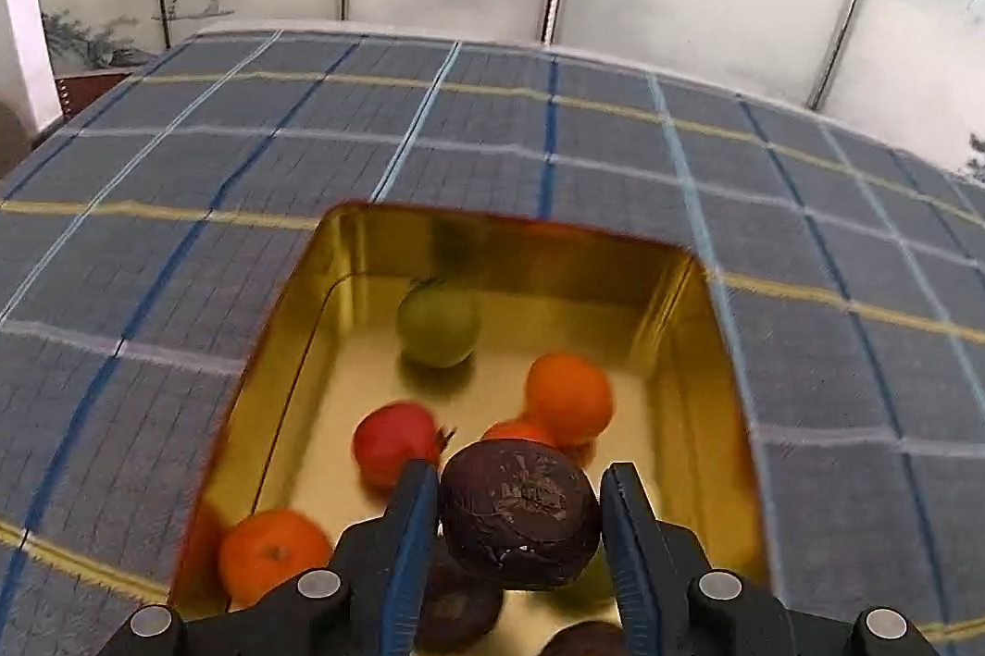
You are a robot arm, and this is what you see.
Measured across, the green fruit @ 437,328 comes to 0.036 meters.
Looking at the dark brown wrinkled fruit @ 517,513 and the gold tin @ 292,313, the camera sits closer to the dark brown wrinkled fruit.
Looking through the camera, the red fruit @ 396,443 is about 0.195 meters away.
A straight line from the green fruit @ 437,328 to the dark brown wrinkled fruit @ 517,513 would be 0.137 meters long.
